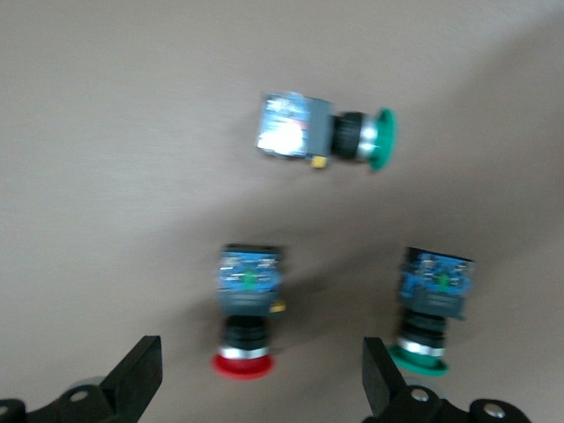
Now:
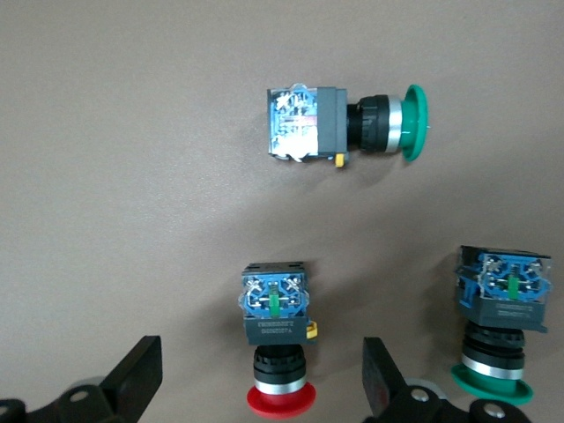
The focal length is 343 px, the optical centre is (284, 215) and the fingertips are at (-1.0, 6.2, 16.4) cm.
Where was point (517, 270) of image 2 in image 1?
[448, 269]
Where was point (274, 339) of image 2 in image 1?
[244, 310]
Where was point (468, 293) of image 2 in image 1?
[407, 285]
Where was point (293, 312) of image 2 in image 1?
[265, 288]
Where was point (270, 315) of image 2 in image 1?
[244, 289]
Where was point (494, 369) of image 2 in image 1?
[422, 348]
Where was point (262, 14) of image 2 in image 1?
[264, 24]
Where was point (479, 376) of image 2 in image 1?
[409, 353]
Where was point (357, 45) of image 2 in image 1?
[342, 66]
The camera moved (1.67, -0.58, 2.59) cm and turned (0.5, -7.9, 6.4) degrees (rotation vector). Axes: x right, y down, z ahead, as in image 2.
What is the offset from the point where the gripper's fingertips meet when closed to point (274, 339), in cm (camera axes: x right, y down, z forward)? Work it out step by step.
Match in image 1: (244, 310)
Lens distortion: small
With the camera's turn undone = (244, 310) rotated by (-0.5, 7.9, -6.4) degrees = (302, 314)
Disparity in x = 302 − 274 = 28 px
Pixels from centre = 302 − 284 = 18 px
Depth = (focal length × move right − pixels from centre × move ahead) / disparity = (343 × 1.67 − 18 × 2.59) / 28 = (572.81 − 46.62) / 28 = 526.19 / 28 = 18.8 cm
Right of the camera = (x − centre x) × depth / focal length = (274 − 284) × 18.8 / 343 = -0.5 cm
Down from the camera = (y − centre y) × depth / focal length = (339 − 215) × 18.8 / 343 = 6.8 cm
Offset = (right, down, depth) − fingertips = (-0.5, 6.8, 18.8) − (-1.0, 6.2, 16.4) = (0.5, 0.6, 2.4) cm
Between the fingers? no
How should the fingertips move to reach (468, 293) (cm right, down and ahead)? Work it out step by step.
Match in image 1: (407, 285)
Lens distortion: small
With the camera's turn undone = (407, 285) rotated by (-0.5, 7.9, -6.4) degrees = (472, 275)
Disparity in y = 275 − 293 = -18 px
Pixels from centre = 275 − 215 = 60 px
Depth = (focal length × move down − pixels from centre × move ahead) / disparity = (343 × (-0.58) − 60 × 2.59) / (-18) = (-198.94 − 155.4) / (-18) = -354.34 / (-18) = 19.7 cm
Right of the camera ≈ 10.7 cm
Down from the camera ≈ 4.6 cm
Offset = (right, down, depth) − fingertips = (10.7, 4.6, 19.7) − (-1.0, 6.2, 16.4) = (11.7, -1.6, 3.3) cm
Between the fingers? no
